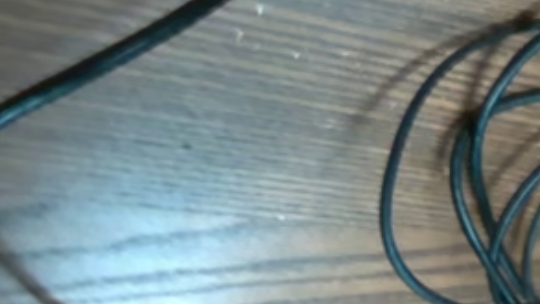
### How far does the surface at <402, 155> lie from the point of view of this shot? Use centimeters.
I'd say 22.9 centimeters.

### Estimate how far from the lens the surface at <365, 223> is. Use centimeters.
I'd estimate 24.1 centimeters.

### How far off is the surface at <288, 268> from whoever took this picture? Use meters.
Estimated at 0.246 meters.

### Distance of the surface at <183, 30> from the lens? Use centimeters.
It's roughly 20.0 centimeters from the lens.

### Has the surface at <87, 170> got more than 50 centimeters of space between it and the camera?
No.

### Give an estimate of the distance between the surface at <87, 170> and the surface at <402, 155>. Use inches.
About 4.5 inches.

